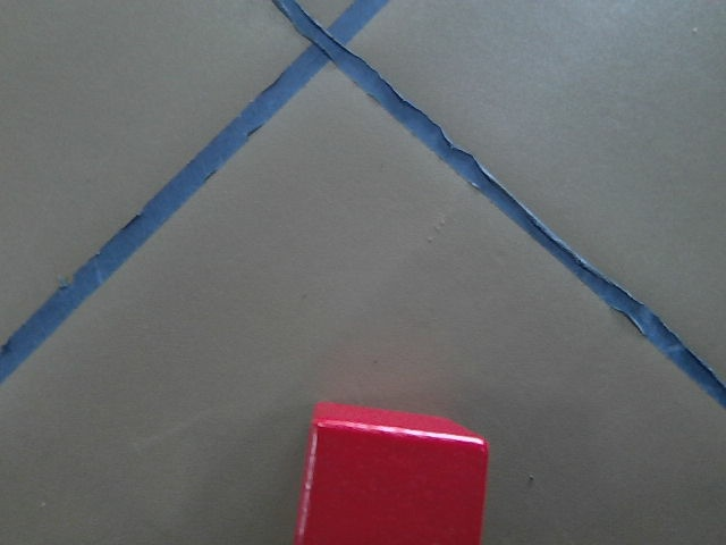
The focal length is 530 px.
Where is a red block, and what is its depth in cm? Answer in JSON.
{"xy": [391, 477], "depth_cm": 14.1}
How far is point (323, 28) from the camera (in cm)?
20.9
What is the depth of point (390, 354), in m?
0.193
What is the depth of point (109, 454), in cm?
18.1
